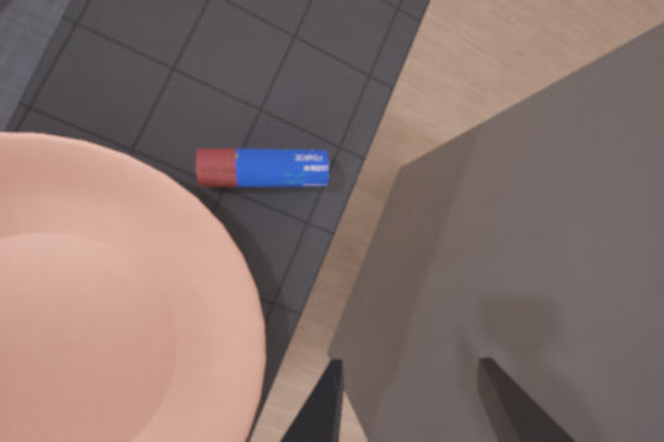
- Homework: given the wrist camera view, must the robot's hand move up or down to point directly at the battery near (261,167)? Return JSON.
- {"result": "up"}
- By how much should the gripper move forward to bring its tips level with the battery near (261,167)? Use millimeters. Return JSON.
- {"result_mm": 109}
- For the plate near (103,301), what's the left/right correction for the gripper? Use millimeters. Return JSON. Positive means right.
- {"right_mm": -151}
